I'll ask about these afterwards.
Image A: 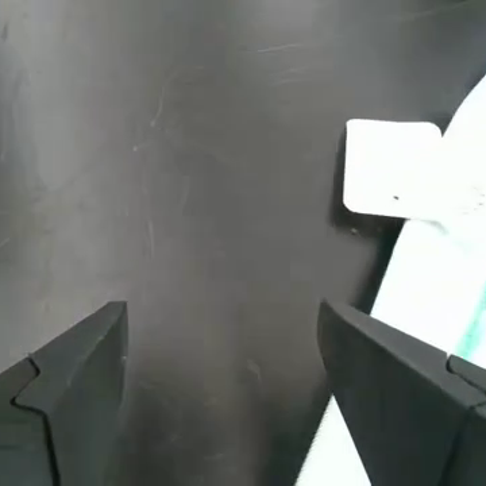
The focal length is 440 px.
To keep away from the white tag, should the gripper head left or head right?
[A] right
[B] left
B
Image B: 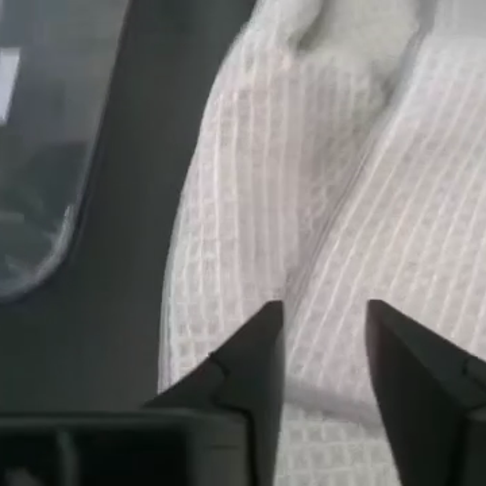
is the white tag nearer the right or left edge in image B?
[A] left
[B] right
A
